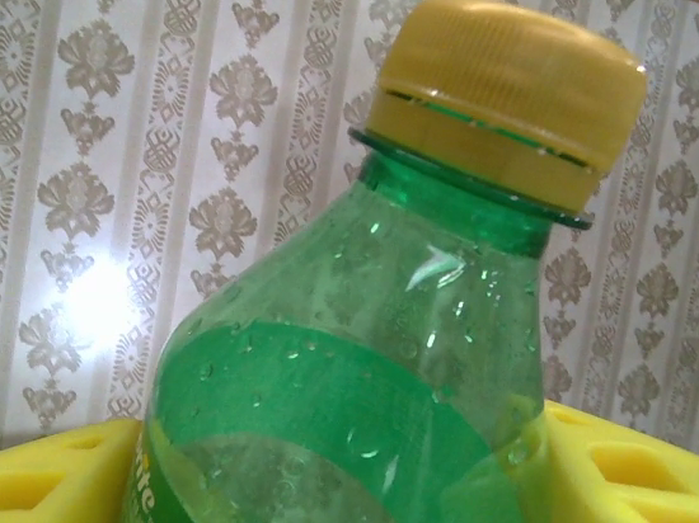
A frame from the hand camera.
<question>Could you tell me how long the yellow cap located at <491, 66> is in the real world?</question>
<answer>0.031 meters</answer>
